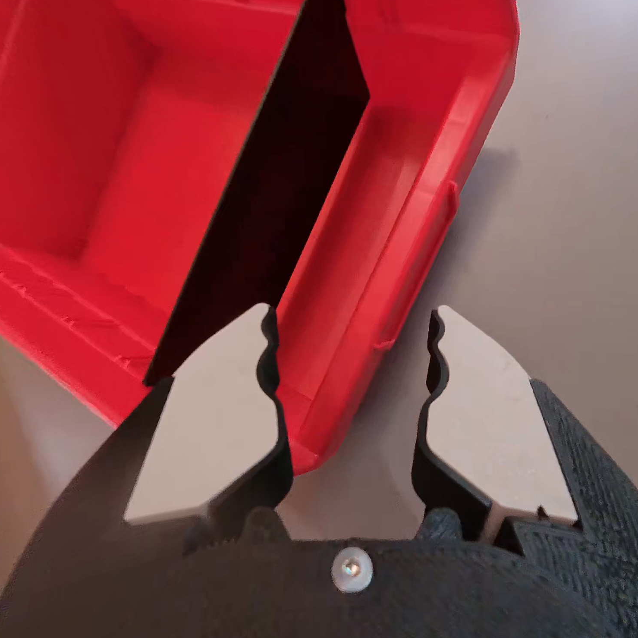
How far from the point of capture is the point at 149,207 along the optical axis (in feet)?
0.954

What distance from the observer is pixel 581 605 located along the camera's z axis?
0.042 metres

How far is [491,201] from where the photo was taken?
0.604ft

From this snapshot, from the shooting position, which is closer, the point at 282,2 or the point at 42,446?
the point at 282,2

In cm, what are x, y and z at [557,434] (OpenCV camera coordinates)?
(5.3, 2.5, 7.0)

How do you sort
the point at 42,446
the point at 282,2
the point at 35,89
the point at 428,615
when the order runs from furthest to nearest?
1. the point at 42,446
2. the point at 35,89
3. the point at 282,2
4. the point at 428,615

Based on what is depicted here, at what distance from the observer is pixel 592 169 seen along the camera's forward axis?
0.165 m

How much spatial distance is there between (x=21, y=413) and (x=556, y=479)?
16.45 inches

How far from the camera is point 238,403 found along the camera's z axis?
0.084 m

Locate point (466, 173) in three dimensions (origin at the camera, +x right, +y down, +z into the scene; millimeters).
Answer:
(70, -66, 156)

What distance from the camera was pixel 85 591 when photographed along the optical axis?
53 mm

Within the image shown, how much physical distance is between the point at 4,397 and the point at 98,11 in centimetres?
32.7

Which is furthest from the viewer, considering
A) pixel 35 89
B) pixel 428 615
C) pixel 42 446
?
pixel 42 446

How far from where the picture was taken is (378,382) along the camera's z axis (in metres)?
0.200

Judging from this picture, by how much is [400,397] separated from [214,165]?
21.1cm

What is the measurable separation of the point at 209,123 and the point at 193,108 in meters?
0.022

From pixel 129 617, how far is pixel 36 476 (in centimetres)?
36.1

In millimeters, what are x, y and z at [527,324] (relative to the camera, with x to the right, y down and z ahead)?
(110, 4, 169)

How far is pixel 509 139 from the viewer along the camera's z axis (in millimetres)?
184

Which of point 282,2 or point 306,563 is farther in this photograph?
point 282,2

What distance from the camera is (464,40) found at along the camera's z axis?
14.3 cm

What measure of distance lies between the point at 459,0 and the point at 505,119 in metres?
0.075
